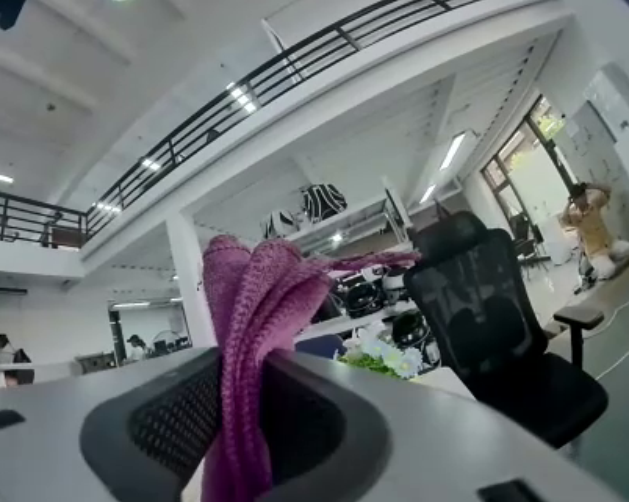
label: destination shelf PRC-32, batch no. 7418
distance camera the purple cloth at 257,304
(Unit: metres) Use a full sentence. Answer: The distance from the camera to the purple cloth at 257,304 comes out to 0.10 m.
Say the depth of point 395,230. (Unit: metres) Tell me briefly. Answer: Looking through the camera, point 395,230 is about 2.40 m away.
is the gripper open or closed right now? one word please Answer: closed
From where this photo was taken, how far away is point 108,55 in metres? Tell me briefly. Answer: The distance between the lens and point 108,55 is 2.30 m.
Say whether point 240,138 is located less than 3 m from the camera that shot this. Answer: yep
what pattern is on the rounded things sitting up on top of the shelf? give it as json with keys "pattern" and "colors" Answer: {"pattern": "stripes", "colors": ["black", "white"]}
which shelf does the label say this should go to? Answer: shelf PRC-32
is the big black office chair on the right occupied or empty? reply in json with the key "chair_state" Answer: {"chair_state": "empty"}
